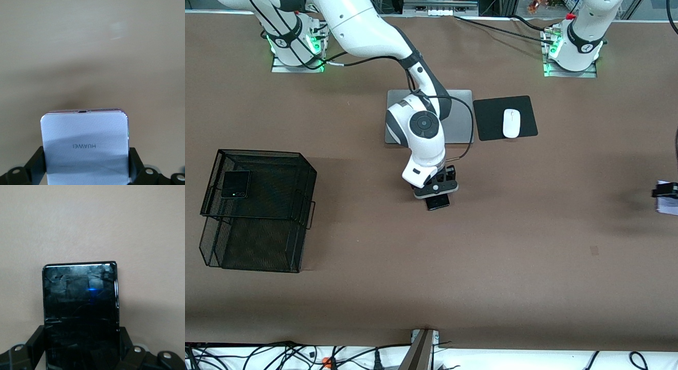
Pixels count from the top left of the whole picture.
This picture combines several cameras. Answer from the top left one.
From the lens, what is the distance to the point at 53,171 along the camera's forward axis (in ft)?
0.466

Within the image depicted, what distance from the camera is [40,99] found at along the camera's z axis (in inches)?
12.89

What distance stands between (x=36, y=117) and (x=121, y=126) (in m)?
0.255

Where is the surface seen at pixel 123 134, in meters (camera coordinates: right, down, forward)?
(0.026, 0.036, 0.130)

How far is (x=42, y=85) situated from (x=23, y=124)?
0.098 metres

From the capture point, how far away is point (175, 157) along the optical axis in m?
0.419

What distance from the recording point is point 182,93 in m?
0.365

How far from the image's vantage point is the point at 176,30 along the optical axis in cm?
32.0

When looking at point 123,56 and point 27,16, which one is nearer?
point 27,16

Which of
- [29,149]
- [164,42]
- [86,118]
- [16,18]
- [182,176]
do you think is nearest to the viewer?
[182,176]

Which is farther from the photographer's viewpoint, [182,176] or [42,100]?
[42,100]

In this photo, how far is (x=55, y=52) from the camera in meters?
0.304

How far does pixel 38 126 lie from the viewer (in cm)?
34.4

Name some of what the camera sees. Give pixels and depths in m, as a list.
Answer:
- lilac phone (85, 143): 0.135 m

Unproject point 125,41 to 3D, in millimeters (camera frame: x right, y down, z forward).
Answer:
(67, -104, 314)

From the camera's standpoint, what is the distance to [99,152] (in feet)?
0.441

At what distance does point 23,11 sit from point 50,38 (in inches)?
2.46

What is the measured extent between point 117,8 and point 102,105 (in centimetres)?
19.9
